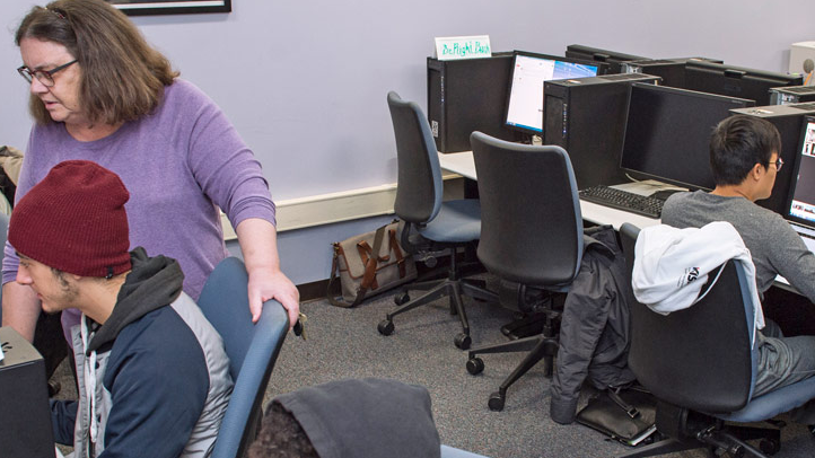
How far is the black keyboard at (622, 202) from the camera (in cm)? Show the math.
Edge pixels: (579, 193), (662, 207)
Physical size ~ 29.6 cm
Apparent size = sqrt((662 - 579)**2 + (207 - 193)**2) = 84 px
Focal length ~ 960 px
Distance from the camera = focal length * physical size / apparent size = 960 * 29.6 / 84 = 338.3 cm
